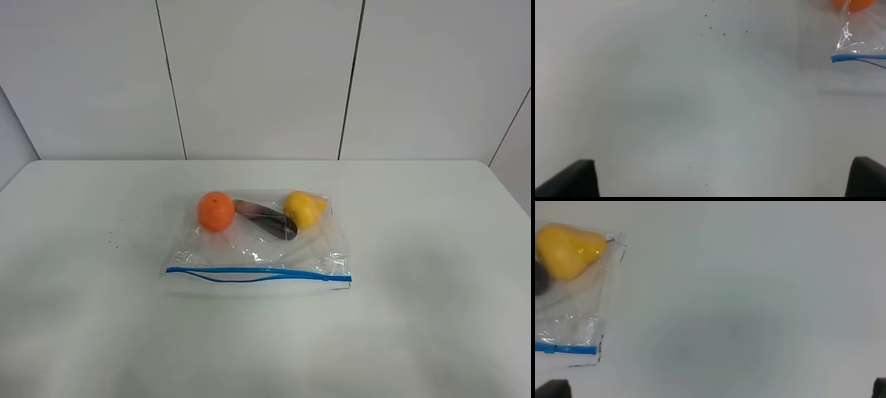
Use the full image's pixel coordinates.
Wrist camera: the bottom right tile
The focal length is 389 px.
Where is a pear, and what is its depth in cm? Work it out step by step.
Location: (565, 249)
Edge pixels: (561, 280), (575, 228)
Size in the image = sqrt((575 - 561)^2 + (280 - 228)^2) = 54 px
Physical size ≈ 6.6 cm
Depth = focal length * physical size / size in the image = 389 * 6.6 / 54 = 47.5 cm
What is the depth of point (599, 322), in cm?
48.2
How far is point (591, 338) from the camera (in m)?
0.465
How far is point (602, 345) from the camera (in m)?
0.458
